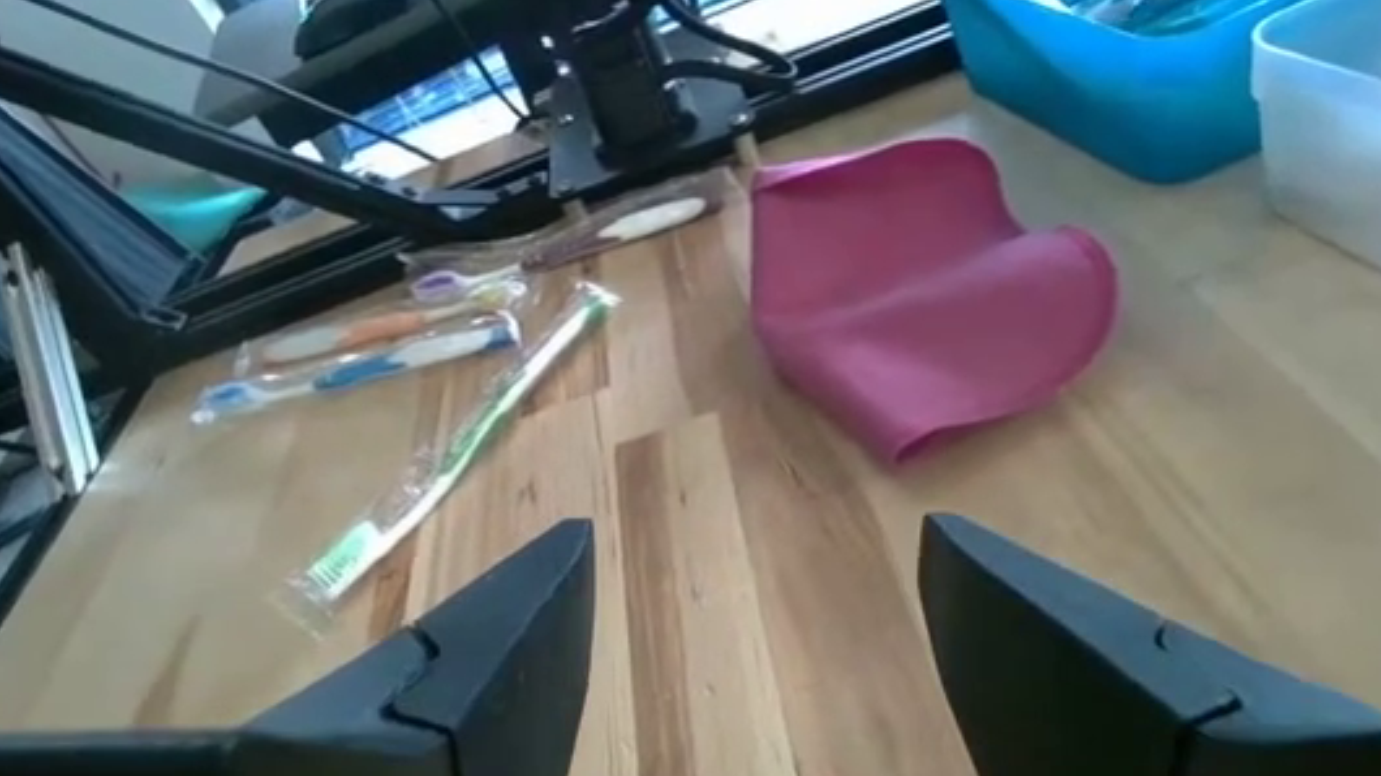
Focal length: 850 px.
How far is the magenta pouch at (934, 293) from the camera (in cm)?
30.5
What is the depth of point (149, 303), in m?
0.544
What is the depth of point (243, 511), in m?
0.397
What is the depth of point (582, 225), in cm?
46.7
